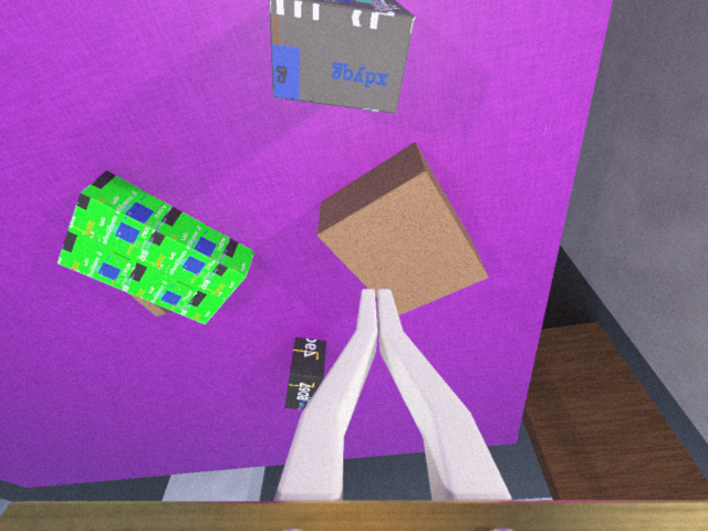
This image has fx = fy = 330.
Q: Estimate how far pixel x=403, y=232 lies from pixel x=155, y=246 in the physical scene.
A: roughly 21.5 cm
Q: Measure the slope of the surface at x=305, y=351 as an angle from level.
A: roughly 90 degrees
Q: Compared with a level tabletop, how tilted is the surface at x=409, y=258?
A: roughly 0 degrees
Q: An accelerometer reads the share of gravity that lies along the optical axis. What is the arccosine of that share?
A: roughly 42 degrees
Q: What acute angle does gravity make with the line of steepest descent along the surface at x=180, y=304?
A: roughly 90 degrees
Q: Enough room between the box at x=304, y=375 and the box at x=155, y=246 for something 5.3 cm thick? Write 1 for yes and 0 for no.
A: 1
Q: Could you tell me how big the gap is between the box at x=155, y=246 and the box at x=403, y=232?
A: roughly 9.4 cm
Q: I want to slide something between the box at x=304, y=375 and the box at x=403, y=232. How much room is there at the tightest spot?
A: roughly 13.8 cm
